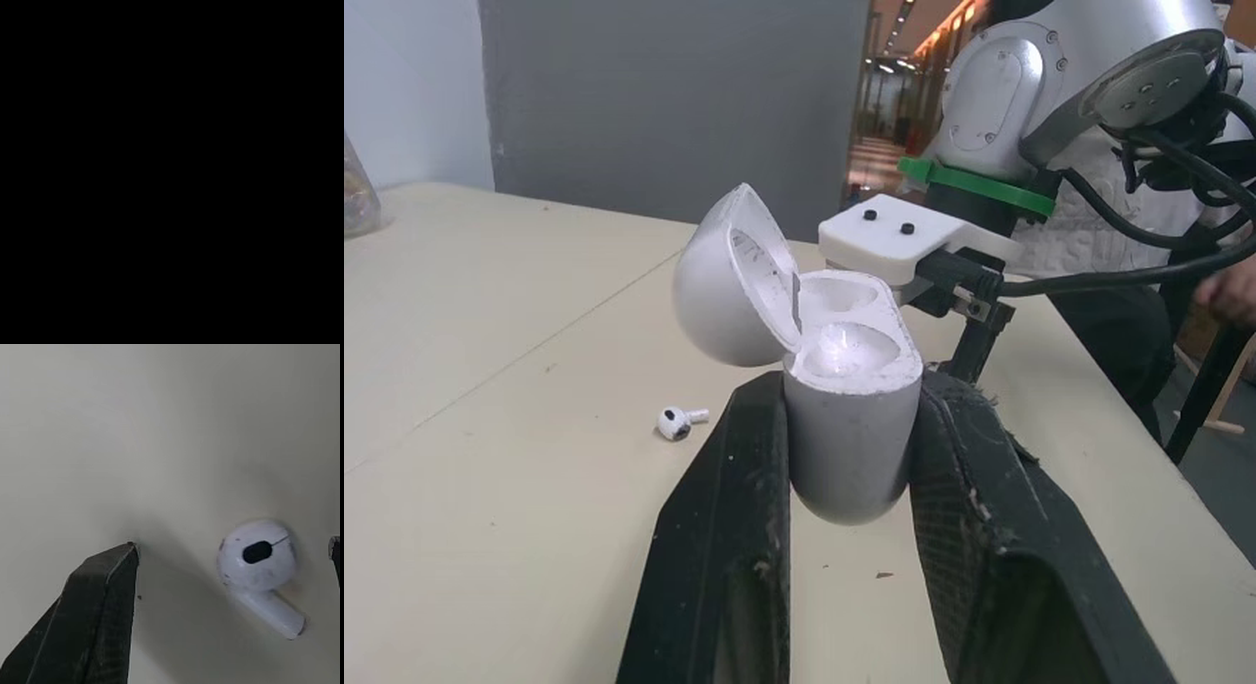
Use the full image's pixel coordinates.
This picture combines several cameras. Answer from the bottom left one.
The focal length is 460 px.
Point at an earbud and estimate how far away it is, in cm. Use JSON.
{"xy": [260, 561], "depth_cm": 9.9}
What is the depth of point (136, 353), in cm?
9.2
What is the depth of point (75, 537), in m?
0.102
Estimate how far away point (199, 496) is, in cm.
10.1
